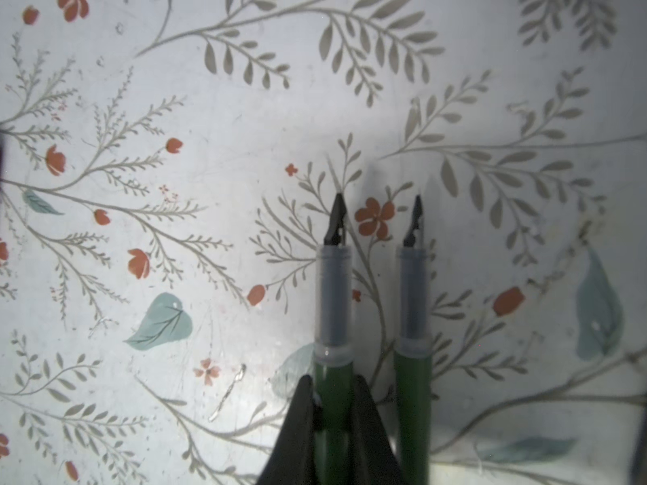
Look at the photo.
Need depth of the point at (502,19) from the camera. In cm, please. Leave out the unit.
7.6
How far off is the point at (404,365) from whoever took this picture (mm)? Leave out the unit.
81
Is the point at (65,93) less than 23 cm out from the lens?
Yes.
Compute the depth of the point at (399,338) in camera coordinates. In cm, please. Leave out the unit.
8.5
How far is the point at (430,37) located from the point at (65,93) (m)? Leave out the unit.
0.144
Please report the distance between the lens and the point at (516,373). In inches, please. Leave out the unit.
3.3
